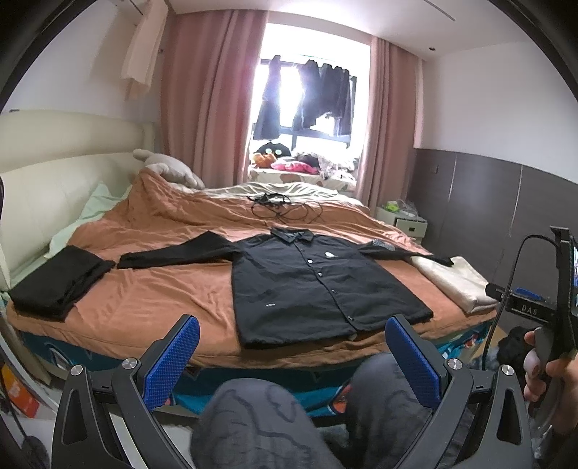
Between the spot at pixel <429, 379> and the spot at pixel <388, 209>, the more distant from the lens is the spot at pixel <388, 209>.
Given the spot at pixel <189, 129> and the spot at pixel <447, 269>, the farther one from the lens is the spot at pixel <189, 129>.
The spot at pixel <431, 277> has a depth from the camera of 68 centimetres.
